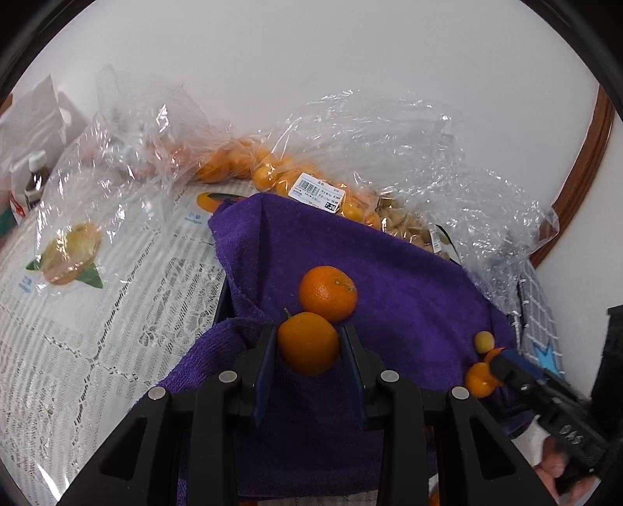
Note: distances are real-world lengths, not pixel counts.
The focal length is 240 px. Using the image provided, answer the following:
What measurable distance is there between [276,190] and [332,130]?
0.360 feet

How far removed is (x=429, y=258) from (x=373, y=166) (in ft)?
0.475

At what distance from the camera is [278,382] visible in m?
0.127

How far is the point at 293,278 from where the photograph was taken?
0.619 ft

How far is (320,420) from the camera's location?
11.9cm

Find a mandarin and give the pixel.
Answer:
(308, 345)

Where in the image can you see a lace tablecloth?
(97, 331)

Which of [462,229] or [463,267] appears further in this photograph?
[462,229]

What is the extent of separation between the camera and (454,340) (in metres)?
0.206

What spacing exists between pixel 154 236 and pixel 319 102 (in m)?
0.245

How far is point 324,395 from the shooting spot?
0.432 feet

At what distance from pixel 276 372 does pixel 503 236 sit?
351mm

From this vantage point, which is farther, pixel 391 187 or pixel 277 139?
pixel 391 187

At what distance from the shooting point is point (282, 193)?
0.263 meters

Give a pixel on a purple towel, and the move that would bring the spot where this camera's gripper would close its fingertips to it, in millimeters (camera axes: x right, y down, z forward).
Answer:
[409, 280], offset (113, -23, 118)

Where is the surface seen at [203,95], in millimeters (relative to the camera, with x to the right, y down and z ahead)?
(-156, -260, 261)

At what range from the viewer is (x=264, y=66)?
24.1 centimetres

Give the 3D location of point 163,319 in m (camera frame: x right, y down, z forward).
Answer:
(-0.091, 0.031, 0.129)

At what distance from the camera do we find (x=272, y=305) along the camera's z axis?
161 millimetres
